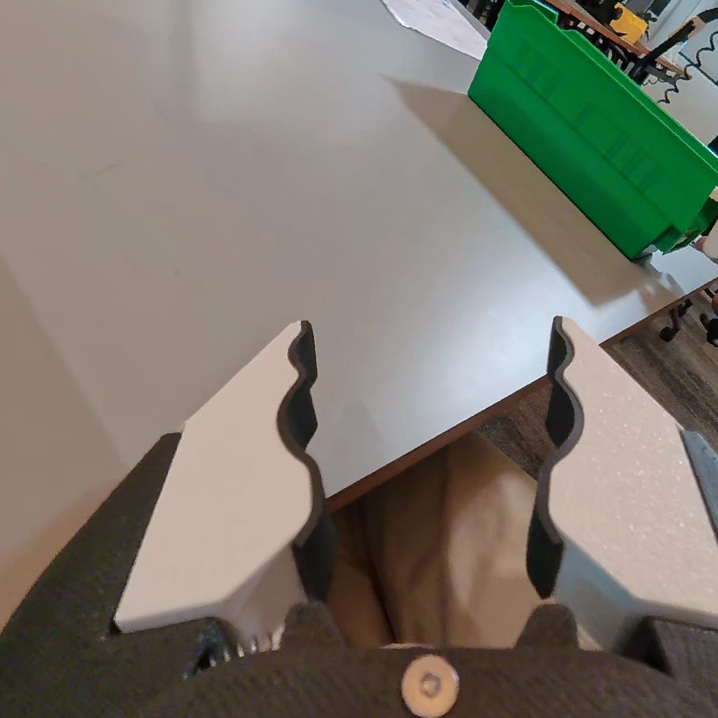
Q: Work out whether the long green bin at (594, 133) or the grey table at (120, 169) is the more distant one.
A: Probably the long green bin.
Q: Guess how far the spot at pixel (347, 71) is from the lens. Report lengths in meters.
A: Somewhere near 0.407 m.
Q: From the camera's viewpoint, is the spot at pixel (344, 41) closer in than the spot at pixel (365, 401)? Write 1 for yes and 0 for no.
A: 0
Q: closer to camera: the spot at pixel (705, 370) or the spot at pixel (285, 186)?
A: The spot at pixel (285, 186), by the look of it.
Q: What's the distance from my viewpoint to the spot at pixel (95, 282), in meters?
A: 0.186 m, roughly.
